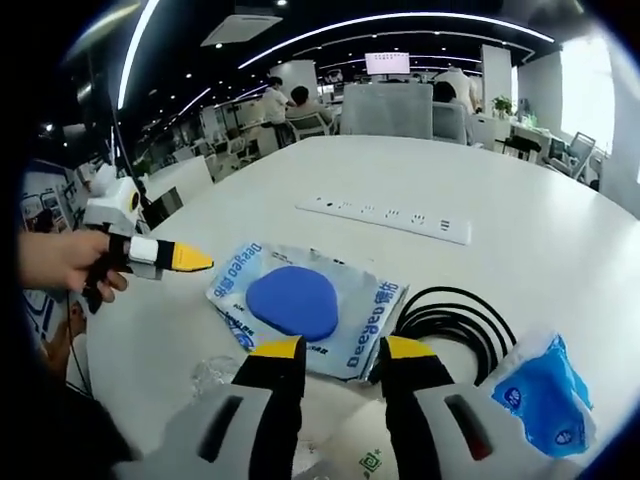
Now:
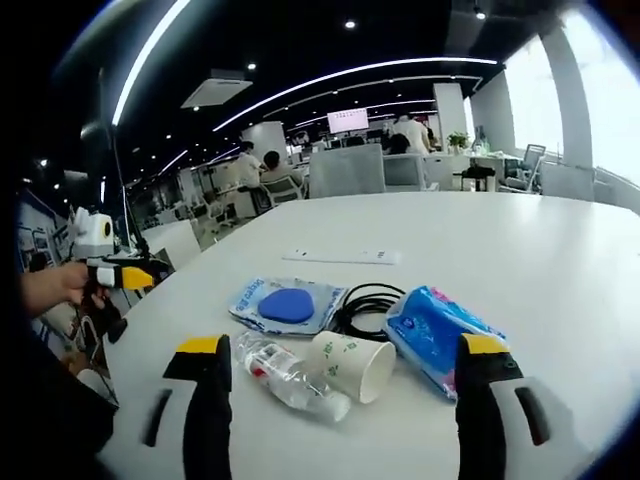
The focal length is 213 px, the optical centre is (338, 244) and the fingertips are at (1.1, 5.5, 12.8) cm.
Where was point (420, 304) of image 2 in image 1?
[546, 370]
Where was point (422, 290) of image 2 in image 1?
[559, 348]
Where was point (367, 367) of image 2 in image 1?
out of view
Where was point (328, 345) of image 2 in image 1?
[372, 455]
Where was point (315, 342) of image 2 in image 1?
[348, 433]
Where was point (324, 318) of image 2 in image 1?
[361, 347]
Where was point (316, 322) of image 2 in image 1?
[343, 351]
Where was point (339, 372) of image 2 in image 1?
out of view
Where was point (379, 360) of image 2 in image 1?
out of view
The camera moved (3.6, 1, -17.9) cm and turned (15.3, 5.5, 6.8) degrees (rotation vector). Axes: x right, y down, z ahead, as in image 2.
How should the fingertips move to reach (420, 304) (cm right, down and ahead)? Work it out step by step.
Match in image 1: (546, 370)
Lens distortion: too large to triangulate
Estimated depth ≈ 23.2 cm
Right of the camera ≈ 9.6 cm
Down from the camera ≈ 7.1 cm
Offset = (right, down, depth) − fingertips = (9.6, 7.1, 23.2) − (1.1, 5.5, 12.8) = (8.5, 1.6, 10.4) cm
Is that point where the fingertips would close? no
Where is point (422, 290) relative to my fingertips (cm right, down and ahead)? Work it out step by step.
Match in image 1: (559, 348)
Lens distortion: too large to triangulate
Estimated depth ≈ 23.7 cm
Right of the camera ≈ 10.0 cm
Down from the camera ≈ 5.5 cm
Offset = (right, down, depth) − fingertips = (10.0, 5.5, 23.7) − (1.1, 5.5, 12.8) = (8.9, 0.0, 10.9) cm
Is that point where the fingertips would close? no
